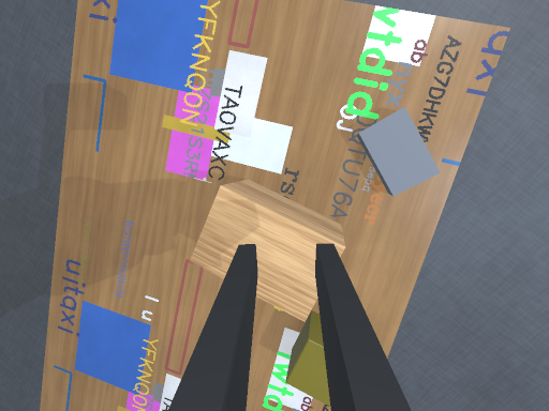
Query: Going by depth from the camera, is the block at (273, 239) the nearer one relative to pixel (3, 291)?
1. No
2. Yes
Result: 2
Query: How much distance lies between the block at (273, 239) and the cube at (309, 362), point to point?
1. 9.7cm
2. 14.4cm
3. 4.3cm
4. 6.5cm
Result: 1
Query: Identify whichever of pixel (310, 381) and pixel (88, 291) lies farther from the camera.
1. pixel (88, 291)
2. pixel (310, 381)
Result: 1
Query: Tell me the distance between the camera and the cube at (309, 362).
1. 40.3cm
2. 19.5cm
Result: 2
Query: Check whether the distance from the camera to pixel (488, 97) is below 45cm.
1. Yes
2. No
Result: 1
Query: Does the camera see pixel (465, 353) at a greater distance than pixel (487, 2)?
1. Yes
2. No
Result: 1
Query: Depth reading at pixel (375, 277)?
1. 21.8cm
2. 33.1cm
Result: 1
Query: Quick check: how far is pixel (310, 381) from pixel (465, 353)?
1. 12.1cm
2. 5.9cm
3. 2.9cm
4. 24.8cm
Result: 1
